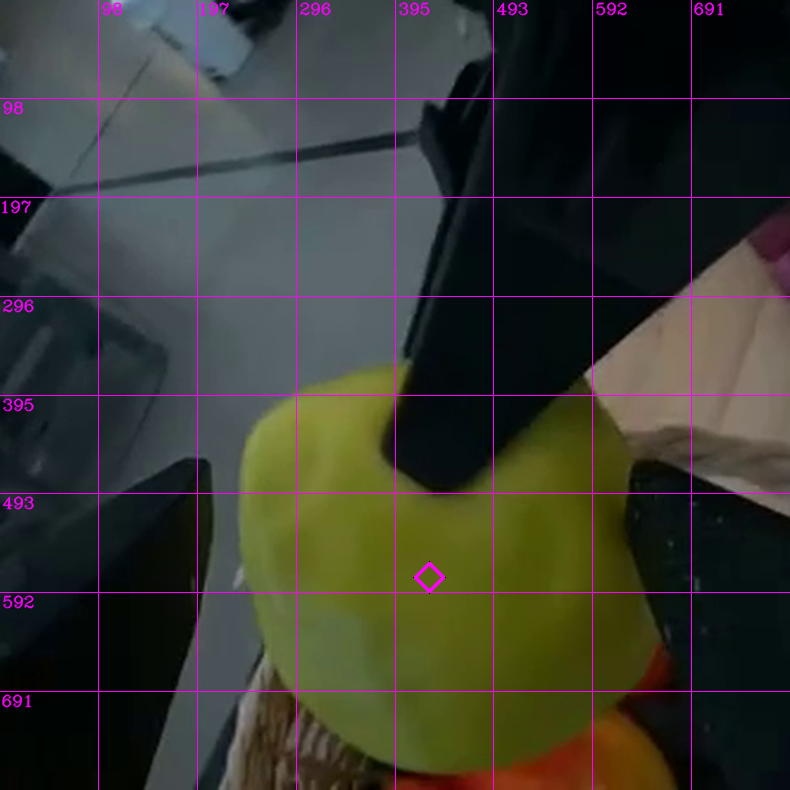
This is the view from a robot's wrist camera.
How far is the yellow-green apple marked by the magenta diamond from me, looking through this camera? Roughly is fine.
12 centimeters
